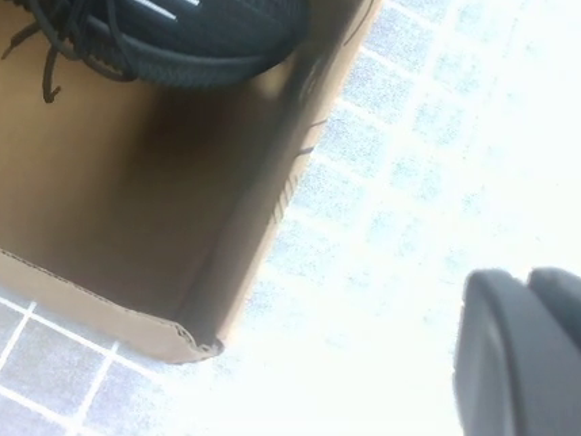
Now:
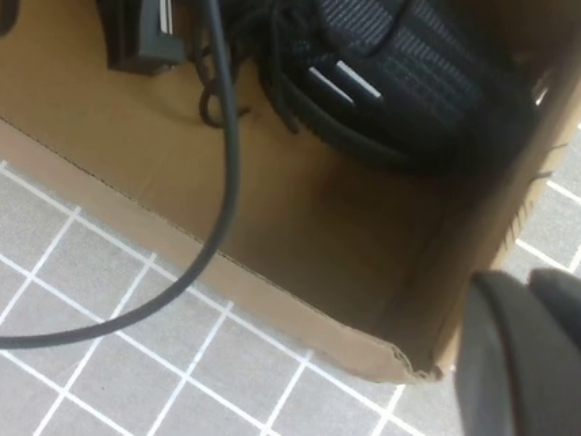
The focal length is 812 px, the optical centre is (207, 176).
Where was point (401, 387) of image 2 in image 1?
[200, 366]
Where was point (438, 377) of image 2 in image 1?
[220, 348]
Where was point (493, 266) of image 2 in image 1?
[265, 238]
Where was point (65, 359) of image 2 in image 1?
out of view
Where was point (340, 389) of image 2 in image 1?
[147, 376]
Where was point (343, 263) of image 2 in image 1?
[144, 253]
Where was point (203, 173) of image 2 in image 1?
out of view
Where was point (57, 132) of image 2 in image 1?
out of view
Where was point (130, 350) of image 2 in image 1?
out of view
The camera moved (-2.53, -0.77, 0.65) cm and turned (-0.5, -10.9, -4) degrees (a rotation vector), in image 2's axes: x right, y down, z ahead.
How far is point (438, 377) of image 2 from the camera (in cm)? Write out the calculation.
Same point in image 1: (220, 348)
Lens distortion: small
With the camera's turn undone = (220, 348) rotated by (0.5, 10.9, 4) degrees = (364, 350)
Disparity in x = 364 - 438 = -74 px
Pixels from centre = 364 - 207 = 157 px
Depth = (focal length * move right - pixels from centre * move ahead) / disparity = (812 * (-2.53) - 157 * 0.65) / (-74) = (-2054.36 - 102.05) / (-74) = -2156.41 / (-74) = 29.1 cm
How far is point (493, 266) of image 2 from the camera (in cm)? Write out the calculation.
Same point in image 1: (265, 238)
Lens distortion: small
With the camera's turn undone = (265, 238) rotated by (0.5, 10.9, 4) degrees = (420, 242)
Disparity in x = 420 - 493 = -73 px
Pixels from centre = 420 - 207 = 213 px
Depth = (focal length * move right - pixels from centre * move ahead) / disparity = (812 * (-2.53) - 213 * 0.65) / (-73) = (-2054.36 - 138.45) / (-73) = -2192.81 / (-73) = 30.0 cm
